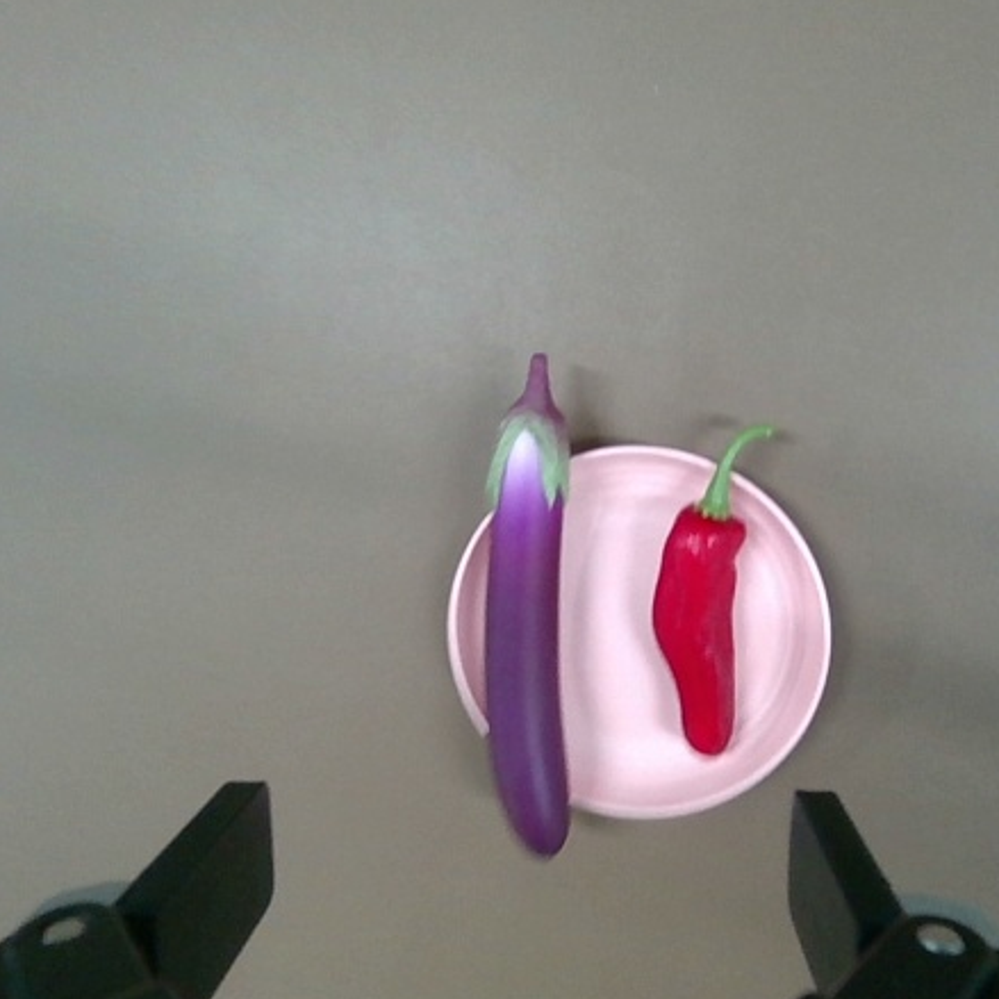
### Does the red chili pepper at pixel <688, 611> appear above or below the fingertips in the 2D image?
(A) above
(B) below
(A)

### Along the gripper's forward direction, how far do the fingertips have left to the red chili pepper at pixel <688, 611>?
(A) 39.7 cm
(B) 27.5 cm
(B)

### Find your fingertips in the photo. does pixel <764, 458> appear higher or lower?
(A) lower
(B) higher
(B)

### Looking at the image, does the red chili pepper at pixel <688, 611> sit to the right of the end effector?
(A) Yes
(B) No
(A)

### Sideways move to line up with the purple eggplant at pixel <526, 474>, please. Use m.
Left: 0.018 m

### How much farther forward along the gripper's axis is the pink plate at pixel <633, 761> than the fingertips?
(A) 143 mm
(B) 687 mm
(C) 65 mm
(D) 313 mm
(D)

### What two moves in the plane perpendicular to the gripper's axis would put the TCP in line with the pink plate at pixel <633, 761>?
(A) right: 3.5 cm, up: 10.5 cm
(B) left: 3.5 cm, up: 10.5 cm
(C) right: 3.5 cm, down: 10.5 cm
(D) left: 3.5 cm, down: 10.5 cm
(C)

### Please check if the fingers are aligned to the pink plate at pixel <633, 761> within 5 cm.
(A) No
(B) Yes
(A)

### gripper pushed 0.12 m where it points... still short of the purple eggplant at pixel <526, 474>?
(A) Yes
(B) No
(A)

